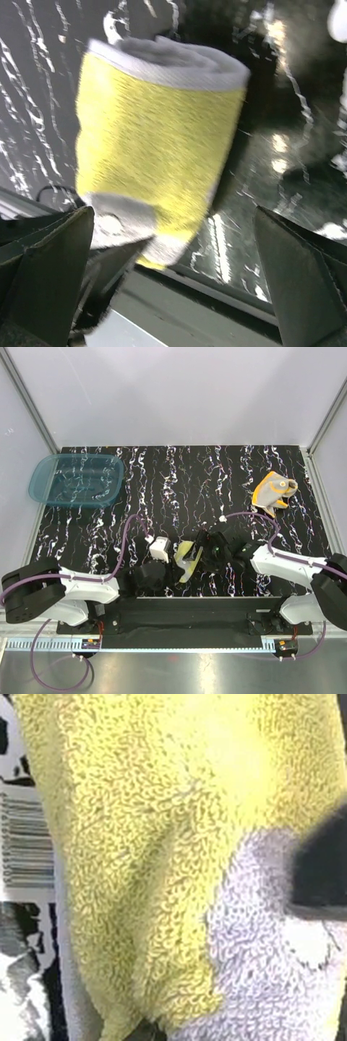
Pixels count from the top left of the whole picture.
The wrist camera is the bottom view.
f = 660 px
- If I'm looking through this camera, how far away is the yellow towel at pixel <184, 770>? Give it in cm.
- ~12.6 centimetres
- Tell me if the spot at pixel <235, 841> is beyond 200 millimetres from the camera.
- nope
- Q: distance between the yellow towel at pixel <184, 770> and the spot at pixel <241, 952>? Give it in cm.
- ~3.6 centimetres
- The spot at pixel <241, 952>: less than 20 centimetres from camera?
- yep
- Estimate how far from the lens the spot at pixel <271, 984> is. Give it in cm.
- ~11.5 centimetres
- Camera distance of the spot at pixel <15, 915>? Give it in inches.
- ~6.6 inches
